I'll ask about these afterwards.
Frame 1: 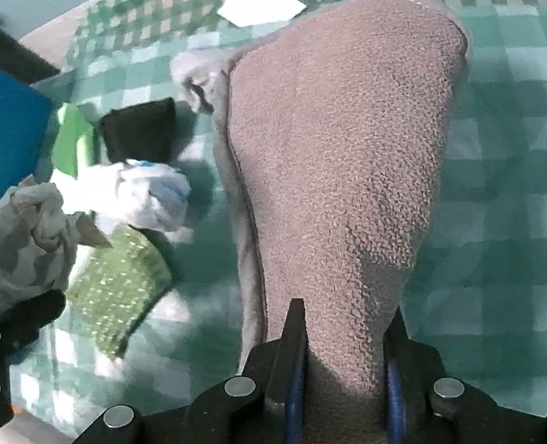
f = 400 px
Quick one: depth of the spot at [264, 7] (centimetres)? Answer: 71.9 cm
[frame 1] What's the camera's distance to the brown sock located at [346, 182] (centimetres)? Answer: 10.5 cm
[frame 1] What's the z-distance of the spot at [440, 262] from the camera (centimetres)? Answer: 23.2 cm
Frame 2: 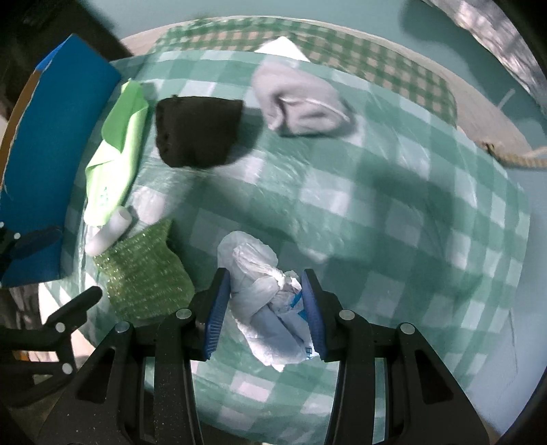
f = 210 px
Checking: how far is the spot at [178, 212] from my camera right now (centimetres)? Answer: 16.3 cm
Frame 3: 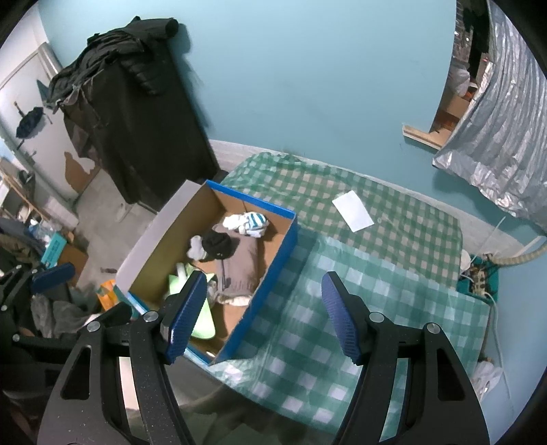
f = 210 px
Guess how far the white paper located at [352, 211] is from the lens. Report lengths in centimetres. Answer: 84.9 cm
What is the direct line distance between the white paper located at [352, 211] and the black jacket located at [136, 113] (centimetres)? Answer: 102.4 cm
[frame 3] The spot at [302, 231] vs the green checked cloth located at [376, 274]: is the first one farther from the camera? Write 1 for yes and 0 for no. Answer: 1
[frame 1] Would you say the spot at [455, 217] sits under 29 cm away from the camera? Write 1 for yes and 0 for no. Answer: 1
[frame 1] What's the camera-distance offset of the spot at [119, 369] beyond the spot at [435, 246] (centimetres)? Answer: 7.1 cm
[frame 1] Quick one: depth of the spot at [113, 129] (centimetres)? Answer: 29.5 cm
